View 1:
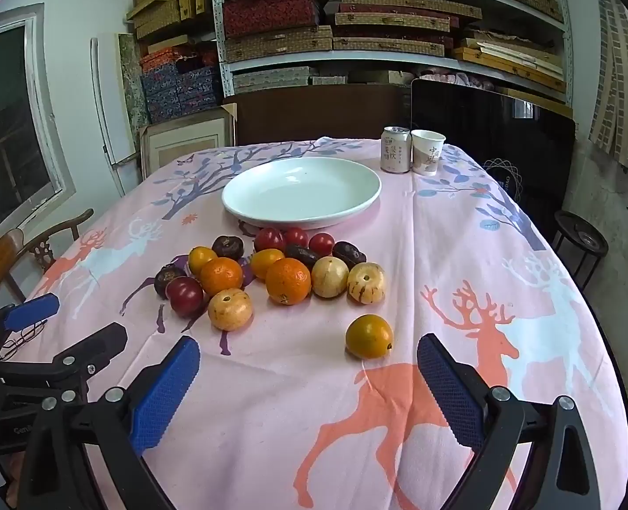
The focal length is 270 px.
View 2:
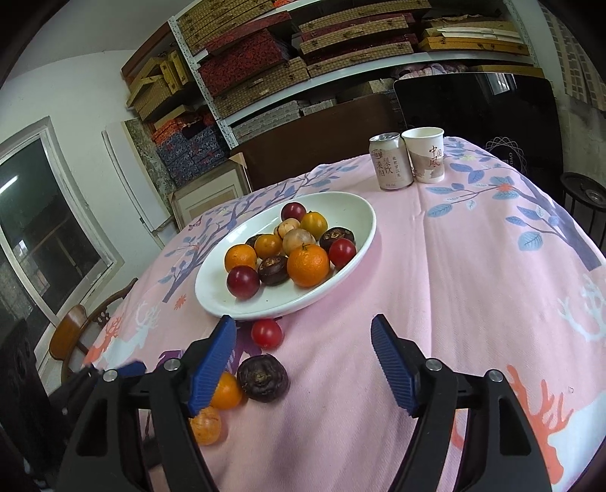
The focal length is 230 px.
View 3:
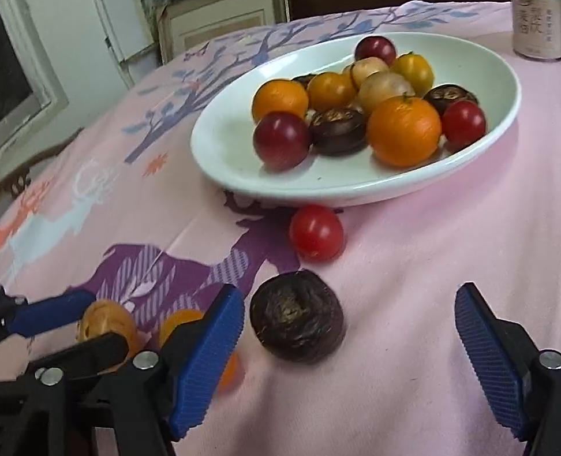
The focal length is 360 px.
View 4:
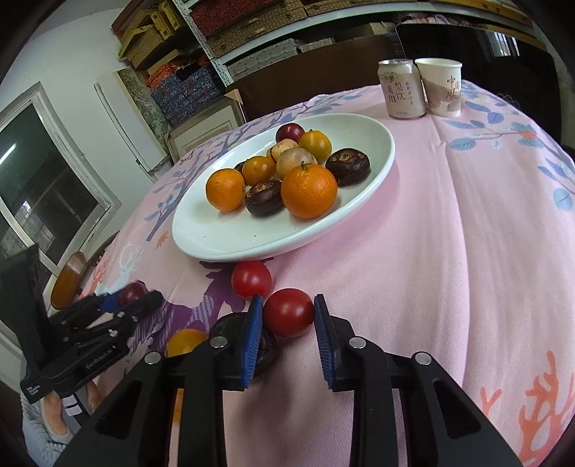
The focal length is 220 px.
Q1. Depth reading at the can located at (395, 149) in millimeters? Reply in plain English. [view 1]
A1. The camera is separated from the can located at (395, 149) by 498 mm.

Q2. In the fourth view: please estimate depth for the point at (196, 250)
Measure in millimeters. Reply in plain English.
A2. The point at (196, 250) is at a depth of 186 mm.

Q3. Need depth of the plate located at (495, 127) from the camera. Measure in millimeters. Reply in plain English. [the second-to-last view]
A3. The depth of the plate located at (495, 127) is 176 mm.

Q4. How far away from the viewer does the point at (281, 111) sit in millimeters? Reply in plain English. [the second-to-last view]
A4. The range from the camera to the point at (281, 111) is 225 mm.

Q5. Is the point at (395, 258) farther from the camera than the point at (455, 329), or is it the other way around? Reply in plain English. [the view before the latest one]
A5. Ranking the point at (395, 258) and the point at (455, 329) by depth, the farther comes out as the point at (395, 258).

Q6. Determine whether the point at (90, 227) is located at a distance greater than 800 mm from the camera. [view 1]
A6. Nope

